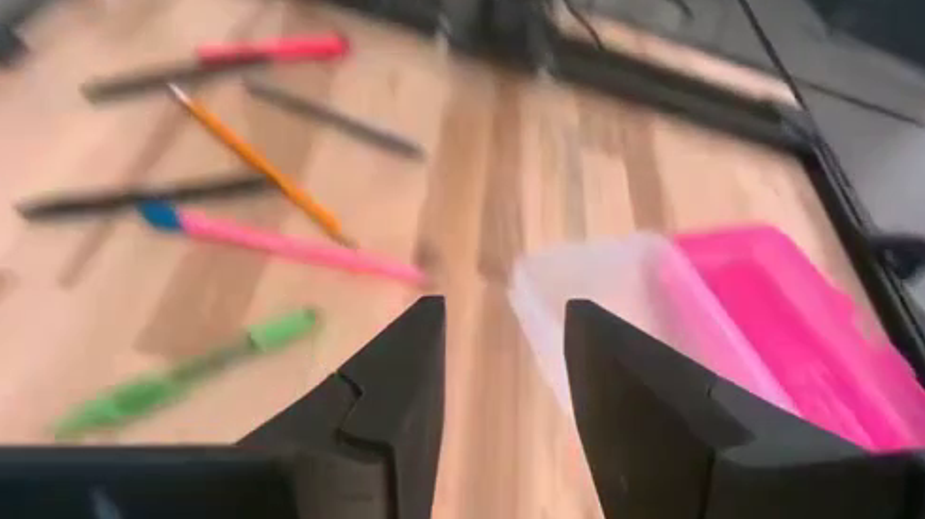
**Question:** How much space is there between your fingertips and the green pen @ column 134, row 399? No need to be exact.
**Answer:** 0.25 meters

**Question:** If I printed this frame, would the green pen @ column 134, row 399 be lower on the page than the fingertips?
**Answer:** yes

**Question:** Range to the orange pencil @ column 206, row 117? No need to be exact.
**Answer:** 0.44 meters

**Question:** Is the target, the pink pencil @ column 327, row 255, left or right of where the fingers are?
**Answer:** left

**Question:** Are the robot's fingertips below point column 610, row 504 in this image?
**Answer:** no

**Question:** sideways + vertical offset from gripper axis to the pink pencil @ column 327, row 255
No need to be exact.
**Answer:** 0.09 meters left, 0.10 meters down

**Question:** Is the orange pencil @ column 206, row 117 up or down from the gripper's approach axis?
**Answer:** down

